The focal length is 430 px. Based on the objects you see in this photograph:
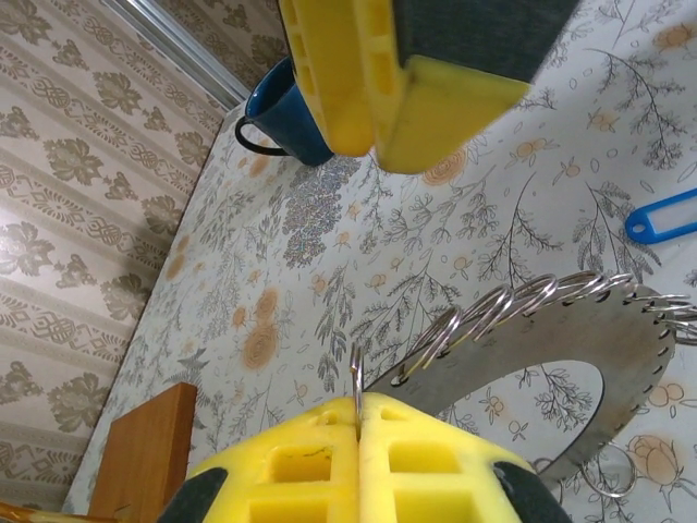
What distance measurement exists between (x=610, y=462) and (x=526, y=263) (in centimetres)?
11.2

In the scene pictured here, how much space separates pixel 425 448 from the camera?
0.072 m

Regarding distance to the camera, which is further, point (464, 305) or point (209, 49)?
point (209, 49)

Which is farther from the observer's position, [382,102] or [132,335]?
[132,335]

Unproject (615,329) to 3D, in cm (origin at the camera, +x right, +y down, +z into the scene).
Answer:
(7.9, 2.0, 12.7)

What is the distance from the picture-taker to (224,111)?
79.3cm

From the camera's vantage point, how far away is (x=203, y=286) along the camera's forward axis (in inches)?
19.70

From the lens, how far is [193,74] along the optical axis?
2.440 feet

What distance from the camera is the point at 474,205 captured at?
29.9cm

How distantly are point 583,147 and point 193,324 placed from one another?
40.8 centimetres

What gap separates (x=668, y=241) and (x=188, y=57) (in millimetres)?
750

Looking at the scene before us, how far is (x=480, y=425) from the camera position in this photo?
0.223 m

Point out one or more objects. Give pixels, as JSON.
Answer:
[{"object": "keyring", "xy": [621, 338]}]

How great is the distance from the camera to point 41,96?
549 millimetres

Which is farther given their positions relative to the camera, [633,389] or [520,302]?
[633,389]

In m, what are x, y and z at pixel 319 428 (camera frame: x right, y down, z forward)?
(-0.006, 0.030, 0.076)

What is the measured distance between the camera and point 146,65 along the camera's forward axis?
682 mm

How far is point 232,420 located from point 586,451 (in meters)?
0.267
